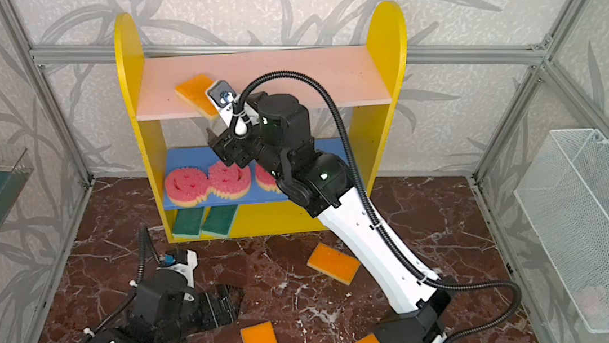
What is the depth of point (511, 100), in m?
1.09
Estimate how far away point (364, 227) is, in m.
0.56
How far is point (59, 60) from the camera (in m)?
0.96
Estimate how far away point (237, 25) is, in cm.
93.4
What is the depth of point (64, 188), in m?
1.19
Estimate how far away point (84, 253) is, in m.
1.07
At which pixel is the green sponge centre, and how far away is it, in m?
(218, 223), 1.095 m
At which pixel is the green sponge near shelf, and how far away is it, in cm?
(187, 220), 109.7 cm
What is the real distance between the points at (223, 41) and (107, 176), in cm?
57.5
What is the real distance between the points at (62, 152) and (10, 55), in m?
0.30
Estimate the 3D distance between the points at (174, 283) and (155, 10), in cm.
63.6
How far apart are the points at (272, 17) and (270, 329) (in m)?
0.69
